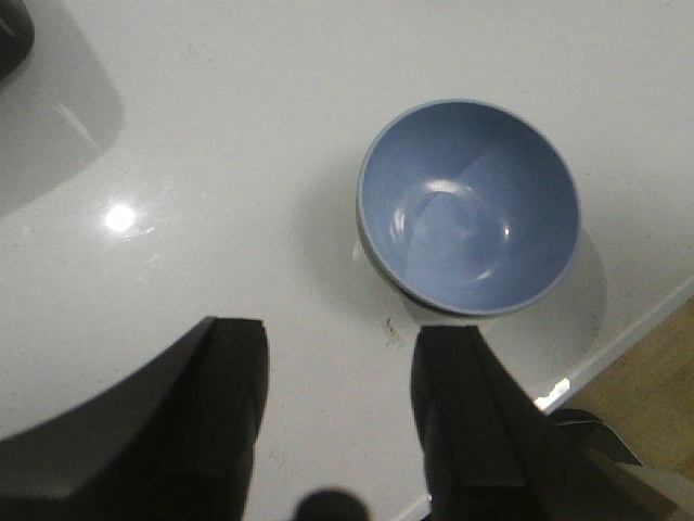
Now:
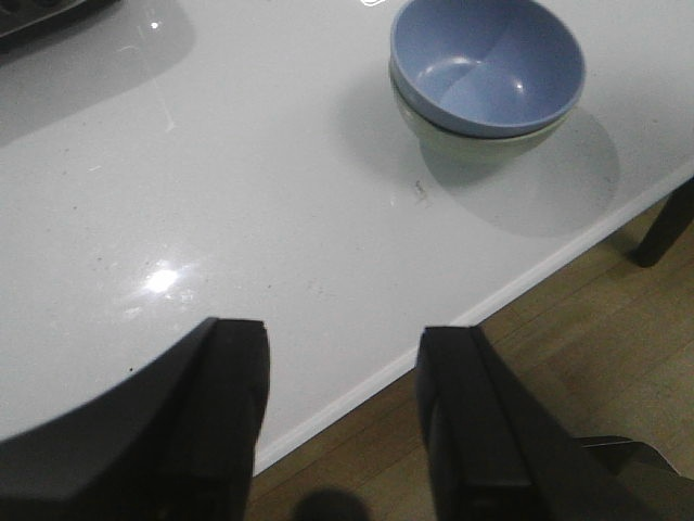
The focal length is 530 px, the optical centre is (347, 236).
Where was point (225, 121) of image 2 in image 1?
[162, 240]
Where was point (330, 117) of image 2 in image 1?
[285, 234]
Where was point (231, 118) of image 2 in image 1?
[170, 237]
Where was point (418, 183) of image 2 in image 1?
[386, 324]
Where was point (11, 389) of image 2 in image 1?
out of view
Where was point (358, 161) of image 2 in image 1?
[319, 294]
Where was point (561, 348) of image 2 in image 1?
hidden
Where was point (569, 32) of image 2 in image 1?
[558, 164]
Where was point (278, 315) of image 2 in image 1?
hidden
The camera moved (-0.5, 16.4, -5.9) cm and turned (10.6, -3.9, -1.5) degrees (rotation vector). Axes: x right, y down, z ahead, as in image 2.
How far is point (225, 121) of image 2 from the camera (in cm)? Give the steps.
Match in image 1: (162, 240)
Lens distortion: small
Corrected for the turn = (162, 240) rotated by (-10.6, 3.9, 1.5) degrees = (197, 334)
Shift in y = 334 - 121 = 213 px
Pixels from centre = 334 - 236 = 98 px
Depth = (focal length * move down - pixels from centre * move ahead) / shift = (530 * 16.4 - 98 * (-5.9)) / 213 = (8692 - (-578.2)) / 213 = 9270.2 / 213 = 43.5 cm
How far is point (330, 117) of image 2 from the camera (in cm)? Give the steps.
Match in image 1: (285, 234)
Lens distortion: small
Corrected for the turn = (285, 234) rotated by (-10.6, 3.9, 1.5) degrees = (319, 332)
Shift in y = 332 - 117 = 215 px
Pixels from centre = 332 - 236 = 96 px
Depth = (focal length * move down - pixels from centre * move ahead) / shift = (530 * 16.4 - 96 * (-5.9)) / 215 = (8692 - (-566.4)) / 215 = 9258.4 / 215 = 43.1 cm
